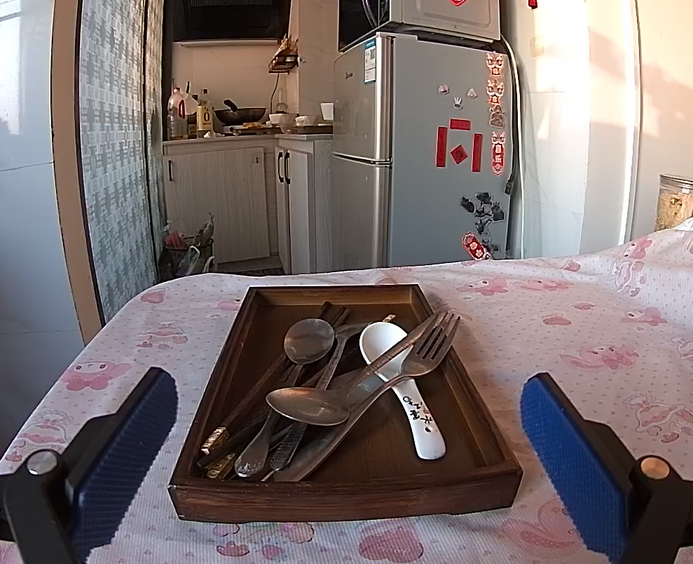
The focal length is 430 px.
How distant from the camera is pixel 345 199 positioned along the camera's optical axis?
1.198 meters

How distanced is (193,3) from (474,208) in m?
2.140

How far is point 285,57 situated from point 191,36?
0.680m

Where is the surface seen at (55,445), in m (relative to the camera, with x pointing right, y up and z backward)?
(-0.195, -0.114, -0.228)

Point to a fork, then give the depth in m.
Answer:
(427, 348), 0.318 m

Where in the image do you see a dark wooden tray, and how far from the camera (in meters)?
(350, 496), 0.192 meters

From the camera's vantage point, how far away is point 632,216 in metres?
0.958

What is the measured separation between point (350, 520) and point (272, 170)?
2.116 m

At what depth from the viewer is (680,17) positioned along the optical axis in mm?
812

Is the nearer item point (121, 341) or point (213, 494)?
point (213, 494)

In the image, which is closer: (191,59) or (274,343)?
(274,343)

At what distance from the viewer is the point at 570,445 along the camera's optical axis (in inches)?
3.26

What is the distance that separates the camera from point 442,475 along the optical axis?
197mm

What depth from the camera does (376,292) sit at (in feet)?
1.456

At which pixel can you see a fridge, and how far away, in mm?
(420,152), 986 mm

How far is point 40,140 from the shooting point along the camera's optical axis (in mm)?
541

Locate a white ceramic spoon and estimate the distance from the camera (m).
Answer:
(420, 412), 0.255 m

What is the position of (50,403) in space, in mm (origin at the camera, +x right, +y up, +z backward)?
(-230, -99, -270)

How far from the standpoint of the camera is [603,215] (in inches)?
36.68

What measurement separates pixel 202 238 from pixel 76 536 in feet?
6.286

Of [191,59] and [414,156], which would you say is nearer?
[414,156]
